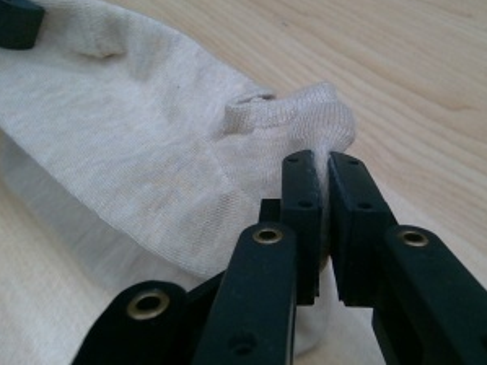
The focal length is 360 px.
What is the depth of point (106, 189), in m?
0.11
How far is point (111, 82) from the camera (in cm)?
15.2
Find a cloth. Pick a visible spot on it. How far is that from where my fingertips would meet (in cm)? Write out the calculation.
Where the fingertips would meet: pixel (319, 189), depth ~ 11.2 cm
Cloth: pixel (153, 139), depth ~ 12.7 cm
Forward = object depth - fingertip depth = 12.7 - 11.2 = 1.5 cm
Right of the fingertips ~ -5.8 cm
Down from the fingertips ~ -1.7 cm
Distance = sqrt(forward**2 + right**2 + down**2) = sqrt(1.5**2 + (-5.8)**2 + (-1.7)**2) = 6.2 cm
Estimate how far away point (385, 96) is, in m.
0.21
